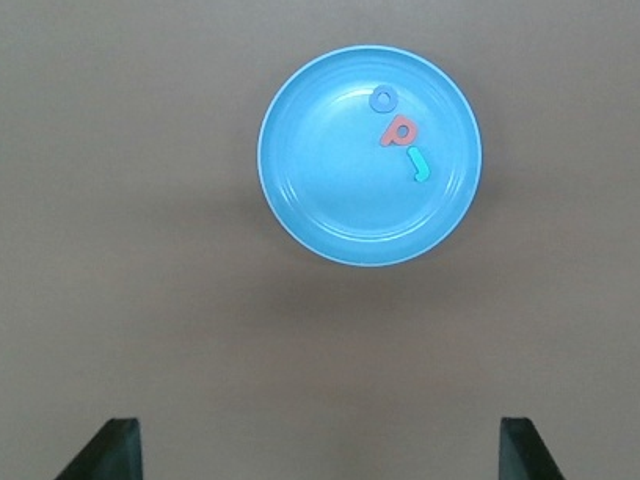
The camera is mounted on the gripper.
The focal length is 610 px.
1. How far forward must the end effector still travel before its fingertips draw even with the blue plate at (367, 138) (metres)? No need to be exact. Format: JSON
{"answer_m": 0.40}
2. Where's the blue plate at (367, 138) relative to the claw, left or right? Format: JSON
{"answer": "right"}
